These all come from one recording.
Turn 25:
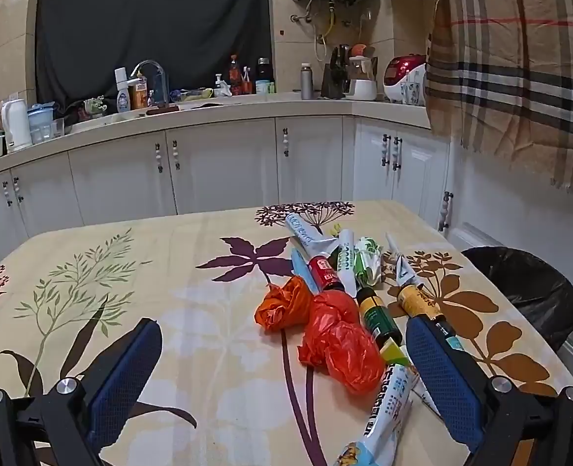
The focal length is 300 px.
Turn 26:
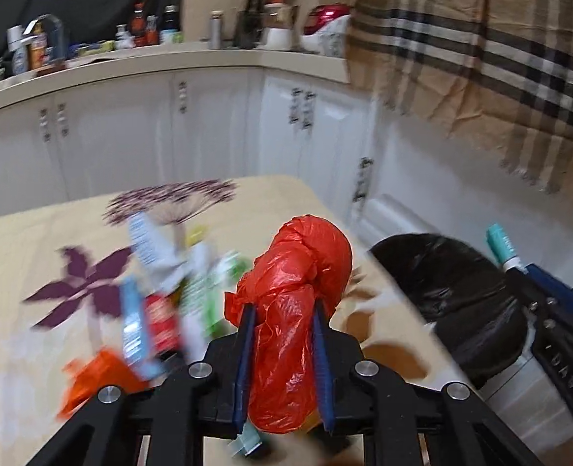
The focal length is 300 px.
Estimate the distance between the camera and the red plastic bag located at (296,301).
110 mm
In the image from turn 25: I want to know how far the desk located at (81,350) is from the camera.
221 mm
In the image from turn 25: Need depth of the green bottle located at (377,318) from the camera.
237 mm
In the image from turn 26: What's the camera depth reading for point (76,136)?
814 mm
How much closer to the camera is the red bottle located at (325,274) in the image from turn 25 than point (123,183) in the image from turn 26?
710 mm
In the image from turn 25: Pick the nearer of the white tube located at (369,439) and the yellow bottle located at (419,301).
The white tube
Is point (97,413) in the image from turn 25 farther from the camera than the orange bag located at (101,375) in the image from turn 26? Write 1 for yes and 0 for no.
0
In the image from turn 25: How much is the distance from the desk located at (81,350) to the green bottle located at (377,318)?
272 mm
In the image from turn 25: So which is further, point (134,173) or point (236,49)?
Point (236,49)
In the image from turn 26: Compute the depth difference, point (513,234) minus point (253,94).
-665 mm
